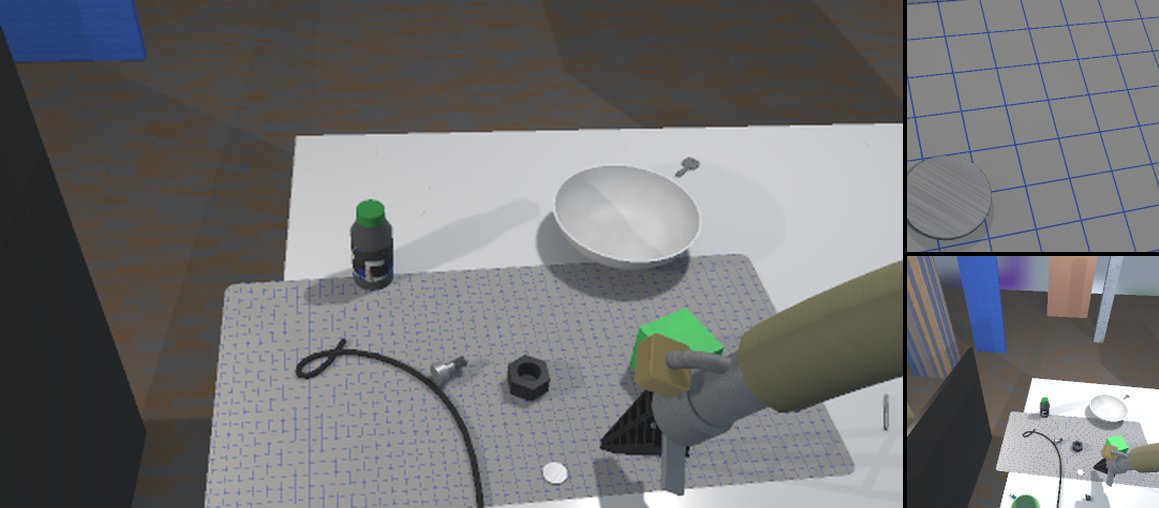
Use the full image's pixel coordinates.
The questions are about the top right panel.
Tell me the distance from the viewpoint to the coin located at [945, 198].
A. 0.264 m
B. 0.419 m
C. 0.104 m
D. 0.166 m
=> D
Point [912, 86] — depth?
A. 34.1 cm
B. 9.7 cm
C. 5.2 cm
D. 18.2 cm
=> D
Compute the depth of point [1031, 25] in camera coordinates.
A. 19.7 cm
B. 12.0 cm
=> A
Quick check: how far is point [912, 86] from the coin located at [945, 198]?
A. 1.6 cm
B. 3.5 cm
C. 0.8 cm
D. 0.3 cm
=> B
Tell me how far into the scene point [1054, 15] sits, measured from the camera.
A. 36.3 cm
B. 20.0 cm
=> B
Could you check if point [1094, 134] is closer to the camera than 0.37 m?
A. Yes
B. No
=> A
